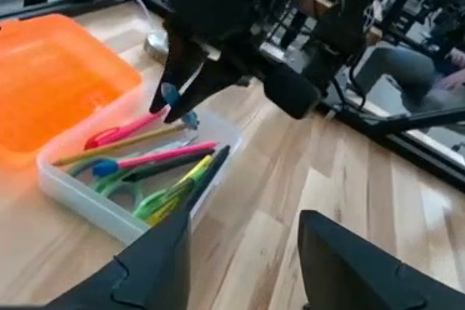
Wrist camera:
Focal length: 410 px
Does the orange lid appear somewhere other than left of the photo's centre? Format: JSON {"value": "no"}
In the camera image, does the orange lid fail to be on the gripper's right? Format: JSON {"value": "yes"}
